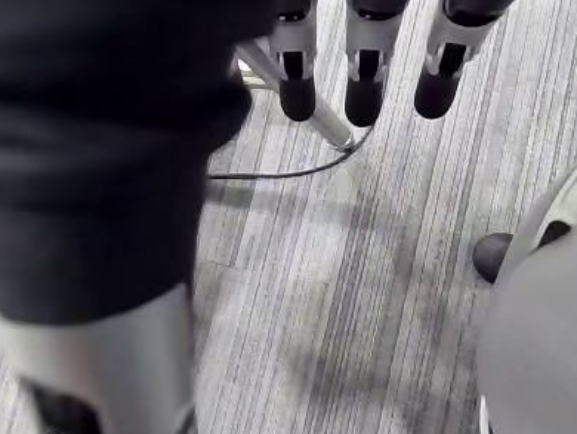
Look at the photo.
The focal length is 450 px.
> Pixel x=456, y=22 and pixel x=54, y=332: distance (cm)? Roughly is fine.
about 12cm
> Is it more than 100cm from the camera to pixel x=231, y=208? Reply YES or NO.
NO
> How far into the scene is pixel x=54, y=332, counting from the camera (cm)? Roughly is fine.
about 7cm
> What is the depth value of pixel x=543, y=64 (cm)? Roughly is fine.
about 57cm
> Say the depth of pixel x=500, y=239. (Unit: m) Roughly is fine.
about 0.55m
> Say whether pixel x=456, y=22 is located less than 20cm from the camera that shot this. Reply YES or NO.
YES
